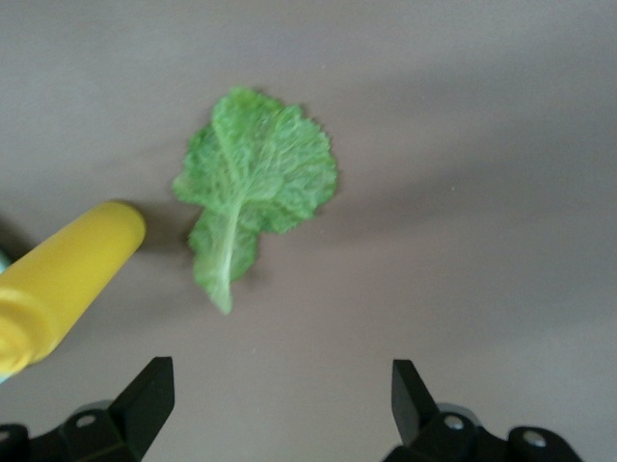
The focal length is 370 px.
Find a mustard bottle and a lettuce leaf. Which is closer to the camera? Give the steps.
Mustard bottle: pixel (63, 278), depth ≈ 21.0 cm
Lettuce leaf: pixel (253, 189), depth ≈ 28.5 cm
Depths: 21.0 < 28.5
Answer: mustard bottle
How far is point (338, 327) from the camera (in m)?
0.367
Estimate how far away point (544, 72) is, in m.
0.278
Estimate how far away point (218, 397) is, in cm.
39.8
